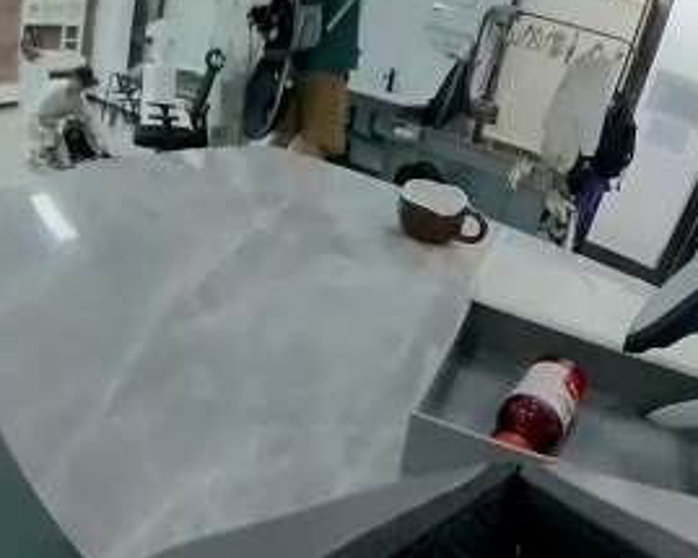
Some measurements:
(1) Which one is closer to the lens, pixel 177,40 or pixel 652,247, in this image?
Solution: Of pixel 652,247 and pixel 177,40, the one nearer the lens is pixel 652,247.
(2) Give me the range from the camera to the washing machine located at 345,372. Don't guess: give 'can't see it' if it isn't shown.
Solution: can't see it
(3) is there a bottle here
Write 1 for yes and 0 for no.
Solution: 1
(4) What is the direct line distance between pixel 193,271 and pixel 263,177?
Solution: A string stretched from pixel 193,271 to pixel 263,177 would measure 0.319 metres.
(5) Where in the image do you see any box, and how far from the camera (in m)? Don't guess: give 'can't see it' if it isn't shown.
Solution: 463,388, 0.282 metres
